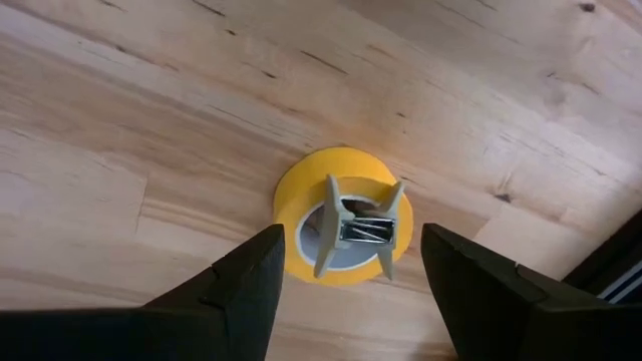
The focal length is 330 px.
the spot at (490, 226) depth estimate = 183 millimeters
depth of the spot at (79, 209) = 142 millimeters
sensor-to-stapler remover at (358, 229) distance = 119 millimeters
